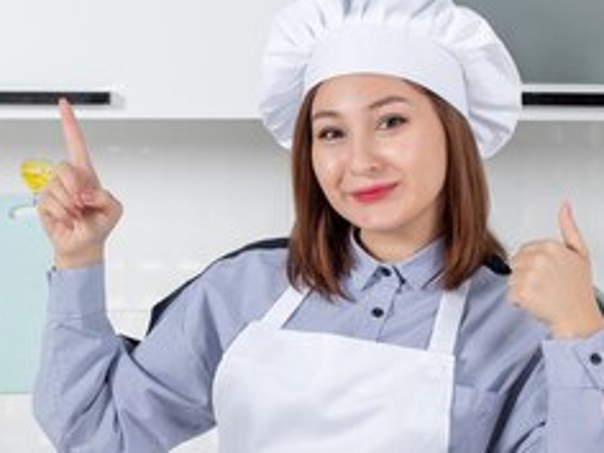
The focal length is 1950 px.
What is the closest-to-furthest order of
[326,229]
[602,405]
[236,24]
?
[602,405] → [326,229] → [236,24]

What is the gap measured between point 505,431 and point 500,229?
39.8 inches

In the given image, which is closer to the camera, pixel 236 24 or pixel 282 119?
pixel 282 119

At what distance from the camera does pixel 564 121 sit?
312 centimetres

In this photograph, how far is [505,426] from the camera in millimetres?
2197

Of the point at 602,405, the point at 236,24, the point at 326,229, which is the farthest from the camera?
the point at 236,24

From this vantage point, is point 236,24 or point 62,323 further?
point 236,24

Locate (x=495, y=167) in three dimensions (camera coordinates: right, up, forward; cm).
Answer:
(31, 10, 317)

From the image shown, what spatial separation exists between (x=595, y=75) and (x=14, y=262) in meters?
1.00

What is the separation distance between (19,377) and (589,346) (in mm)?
1524

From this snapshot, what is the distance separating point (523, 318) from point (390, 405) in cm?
18

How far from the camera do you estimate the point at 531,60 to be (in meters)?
2.83

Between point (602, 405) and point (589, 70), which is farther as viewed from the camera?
point (589, 70)

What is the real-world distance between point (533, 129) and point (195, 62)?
676 millimetres

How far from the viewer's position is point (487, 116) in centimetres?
225

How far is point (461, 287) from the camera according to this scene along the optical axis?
2207 mm

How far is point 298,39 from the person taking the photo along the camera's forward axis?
86.5 inches

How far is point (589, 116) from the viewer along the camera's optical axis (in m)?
2.81

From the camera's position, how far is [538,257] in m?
1.82

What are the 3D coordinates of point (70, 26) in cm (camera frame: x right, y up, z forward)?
(-33, 28, 275)

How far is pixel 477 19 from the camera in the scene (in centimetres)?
215

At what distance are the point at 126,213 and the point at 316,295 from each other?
98 cm

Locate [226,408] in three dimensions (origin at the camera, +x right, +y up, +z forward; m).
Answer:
(-0.09, -0.21, 2.25)
